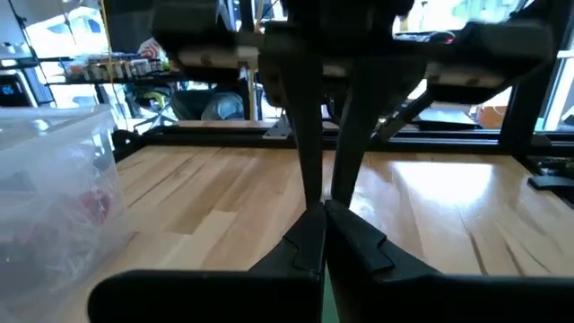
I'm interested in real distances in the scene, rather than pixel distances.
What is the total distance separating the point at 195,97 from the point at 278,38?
244.2 centimetres

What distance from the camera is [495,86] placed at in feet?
0.514

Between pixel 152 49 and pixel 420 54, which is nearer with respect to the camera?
pixel 420 54

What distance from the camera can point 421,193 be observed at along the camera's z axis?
40.7cm

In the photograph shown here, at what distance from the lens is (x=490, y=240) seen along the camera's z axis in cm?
31.2

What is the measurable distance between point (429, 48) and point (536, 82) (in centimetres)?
42.3

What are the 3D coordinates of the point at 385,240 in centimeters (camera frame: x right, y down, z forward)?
(2.3, 1.9, 7.1)

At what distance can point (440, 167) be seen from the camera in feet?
1.547

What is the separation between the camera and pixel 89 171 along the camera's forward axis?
293mm

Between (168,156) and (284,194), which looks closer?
(284,194)

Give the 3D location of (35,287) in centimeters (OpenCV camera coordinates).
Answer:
(-22.1, 10.7, 25.0)

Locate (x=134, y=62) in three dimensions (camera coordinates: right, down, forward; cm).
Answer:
(-109.2, -72.1, 203.4)

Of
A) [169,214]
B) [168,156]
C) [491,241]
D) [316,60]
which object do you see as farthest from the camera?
[168,156]

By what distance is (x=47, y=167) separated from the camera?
0.245 m

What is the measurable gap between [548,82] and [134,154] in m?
0.754

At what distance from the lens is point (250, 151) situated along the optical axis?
0.588 m

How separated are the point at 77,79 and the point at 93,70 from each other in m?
0.208

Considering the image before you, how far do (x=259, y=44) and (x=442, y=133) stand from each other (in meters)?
0.502

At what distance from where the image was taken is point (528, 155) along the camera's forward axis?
18.82 inches

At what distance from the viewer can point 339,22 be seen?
0.147 m

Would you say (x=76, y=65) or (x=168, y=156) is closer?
(x=168, y=156)

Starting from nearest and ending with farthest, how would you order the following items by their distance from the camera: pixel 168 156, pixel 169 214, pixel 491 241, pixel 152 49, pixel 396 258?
pixel 396 258
pixel 491 241
pixel 169 214
pixel 168 156
pixel 152 49

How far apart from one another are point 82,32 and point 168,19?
4.258 metres
